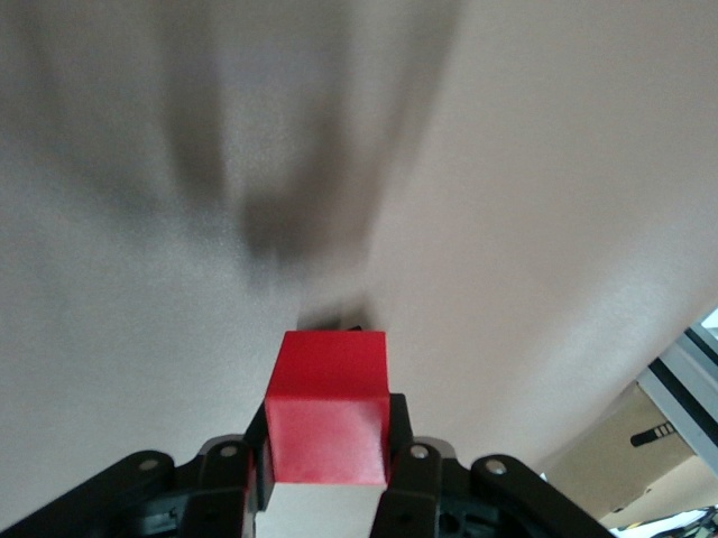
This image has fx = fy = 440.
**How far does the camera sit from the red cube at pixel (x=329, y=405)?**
About 12.3 cm

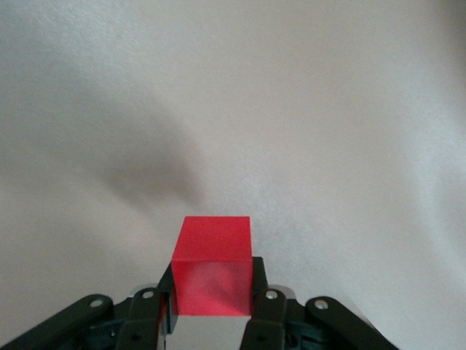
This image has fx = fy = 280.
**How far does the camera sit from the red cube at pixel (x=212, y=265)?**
About 12.3 cm

